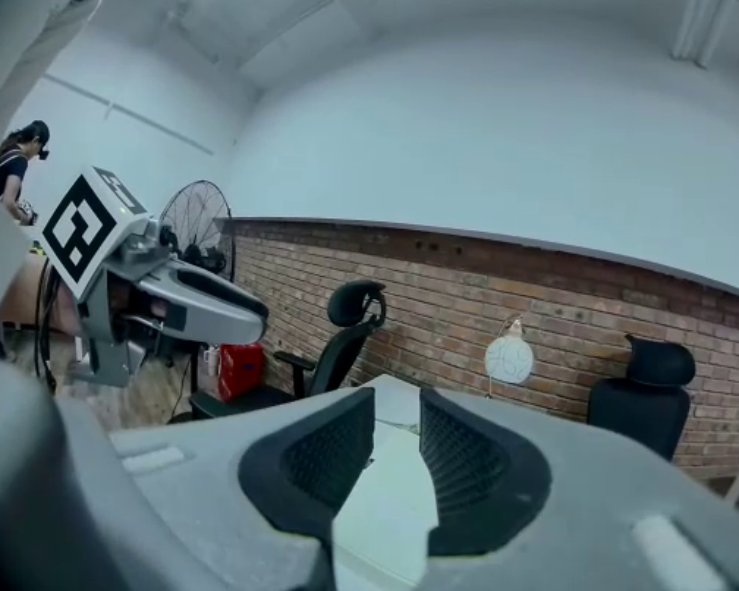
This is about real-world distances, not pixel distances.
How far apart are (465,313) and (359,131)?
3.747 ft

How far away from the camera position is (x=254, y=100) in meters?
2.15

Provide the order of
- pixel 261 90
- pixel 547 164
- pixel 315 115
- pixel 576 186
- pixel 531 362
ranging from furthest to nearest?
pixel 261 90 → pixel 315 115 → pixel 547 164 → pixel 576 186 → pixel 531 362

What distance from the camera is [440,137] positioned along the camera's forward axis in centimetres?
83.9

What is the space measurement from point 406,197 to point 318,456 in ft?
3.21

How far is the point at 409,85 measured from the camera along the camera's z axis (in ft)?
3.14

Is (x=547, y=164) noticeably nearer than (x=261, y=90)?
Yes

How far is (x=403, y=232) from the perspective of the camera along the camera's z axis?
3.418 ft

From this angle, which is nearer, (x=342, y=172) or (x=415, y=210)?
(x=415, y=210)

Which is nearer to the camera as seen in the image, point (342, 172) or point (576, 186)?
point (576, 186)

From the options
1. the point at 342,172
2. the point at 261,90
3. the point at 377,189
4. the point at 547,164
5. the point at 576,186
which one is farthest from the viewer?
the point at 261,90

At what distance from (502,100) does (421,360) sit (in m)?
1.24

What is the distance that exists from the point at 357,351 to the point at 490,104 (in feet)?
4.11

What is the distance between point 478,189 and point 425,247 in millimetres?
340

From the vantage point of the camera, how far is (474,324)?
0.84m

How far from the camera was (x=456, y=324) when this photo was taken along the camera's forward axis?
0.88 meters

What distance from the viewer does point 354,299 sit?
0.74 meters

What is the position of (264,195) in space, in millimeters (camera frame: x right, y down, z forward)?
(-817, -747, 1570)

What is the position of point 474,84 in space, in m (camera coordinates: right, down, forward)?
(0.485, -1.041, 0.759)

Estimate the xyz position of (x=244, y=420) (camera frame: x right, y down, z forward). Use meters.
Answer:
(-0.047, 0.046, 0.073)

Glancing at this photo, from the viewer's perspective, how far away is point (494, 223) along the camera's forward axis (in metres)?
0.70

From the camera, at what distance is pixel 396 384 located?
0.90 meters

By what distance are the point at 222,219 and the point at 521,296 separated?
2649mm
